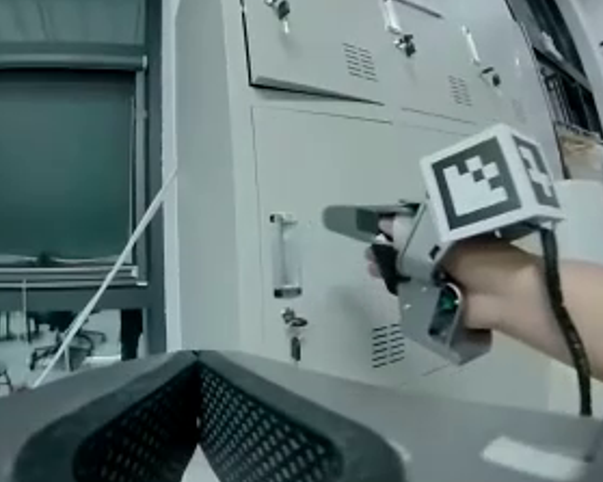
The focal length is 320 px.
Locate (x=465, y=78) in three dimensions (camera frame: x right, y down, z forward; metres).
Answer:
(0.388, -0.347, 0.689)

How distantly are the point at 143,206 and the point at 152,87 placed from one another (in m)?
0.43

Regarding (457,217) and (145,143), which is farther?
(145,143)

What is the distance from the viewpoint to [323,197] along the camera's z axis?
45.8 cm

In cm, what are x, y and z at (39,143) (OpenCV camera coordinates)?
(-90.1, -33.5, 86.2)

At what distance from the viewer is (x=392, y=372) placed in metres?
0.52

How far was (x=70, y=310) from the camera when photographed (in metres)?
0.82

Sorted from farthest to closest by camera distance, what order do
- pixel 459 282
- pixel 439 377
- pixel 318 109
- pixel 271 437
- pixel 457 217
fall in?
pixel 439 377 → pixel 318 109 → pixel 459 282 → pixel 457 217 → pixel 271 437

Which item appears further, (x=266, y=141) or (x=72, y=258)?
(x=72, y=258)

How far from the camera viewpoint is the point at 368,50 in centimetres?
53.2

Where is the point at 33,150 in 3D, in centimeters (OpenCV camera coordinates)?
(-92.2, -31.0, 85.3)

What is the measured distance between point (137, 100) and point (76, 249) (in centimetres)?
57.8

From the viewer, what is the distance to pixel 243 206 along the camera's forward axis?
39.6 centimetres

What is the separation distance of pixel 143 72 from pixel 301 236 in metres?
0.98

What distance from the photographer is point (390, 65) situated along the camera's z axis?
558 mm

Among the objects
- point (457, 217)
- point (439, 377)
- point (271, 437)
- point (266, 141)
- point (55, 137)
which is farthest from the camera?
point (55, 137)

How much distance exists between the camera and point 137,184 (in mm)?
989

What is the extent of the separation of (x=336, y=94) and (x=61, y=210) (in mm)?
986

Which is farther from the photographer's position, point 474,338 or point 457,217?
point 474,338

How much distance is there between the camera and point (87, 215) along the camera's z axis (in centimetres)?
95.8

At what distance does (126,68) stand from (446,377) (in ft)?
4.18

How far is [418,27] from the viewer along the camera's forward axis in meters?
0.62

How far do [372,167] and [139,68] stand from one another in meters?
0.95
